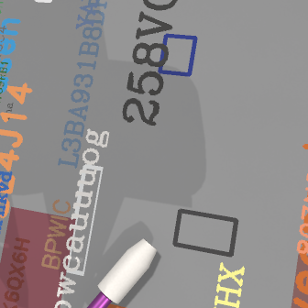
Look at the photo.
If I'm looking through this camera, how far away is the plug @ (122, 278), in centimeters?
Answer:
14.3 centimeters
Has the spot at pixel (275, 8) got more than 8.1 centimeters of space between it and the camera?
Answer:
Yes
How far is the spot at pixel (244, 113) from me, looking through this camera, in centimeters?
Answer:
16.5 centimeters
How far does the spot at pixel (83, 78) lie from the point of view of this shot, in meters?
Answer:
0.167 meters
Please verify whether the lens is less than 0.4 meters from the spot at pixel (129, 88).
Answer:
Yes
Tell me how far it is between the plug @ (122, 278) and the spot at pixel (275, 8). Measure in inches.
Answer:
4.6 inches
